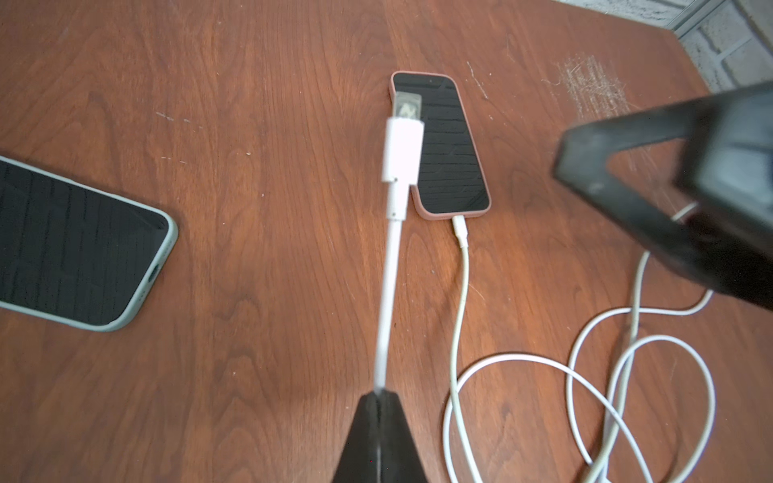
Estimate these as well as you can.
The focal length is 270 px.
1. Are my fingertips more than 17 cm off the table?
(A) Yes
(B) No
(B)
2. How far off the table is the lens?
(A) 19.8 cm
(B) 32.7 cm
(A)
